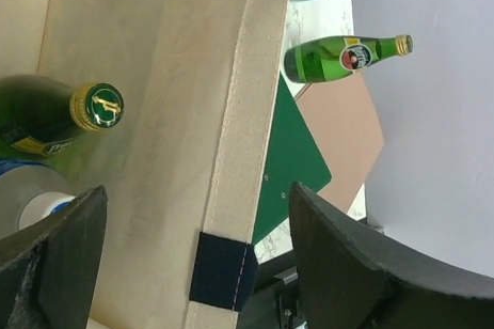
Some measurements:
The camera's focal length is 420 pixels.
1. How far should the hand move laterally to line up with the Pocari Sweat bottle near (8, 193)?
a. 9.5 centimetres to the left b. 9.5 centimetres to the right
a
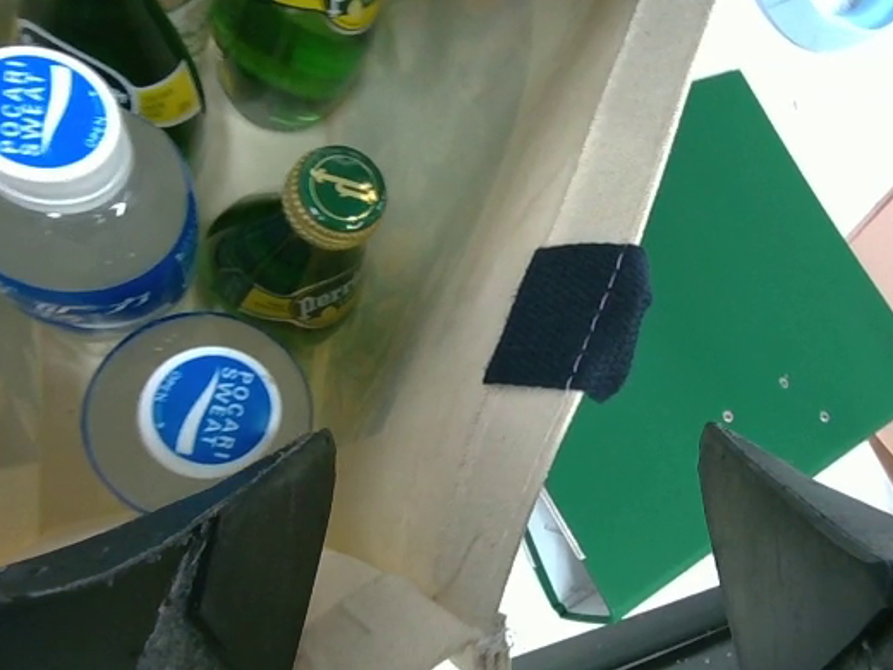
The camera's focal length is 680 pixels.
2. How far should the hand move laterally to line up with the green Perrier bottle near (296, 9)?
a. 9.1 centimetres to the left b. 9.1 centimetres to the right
a
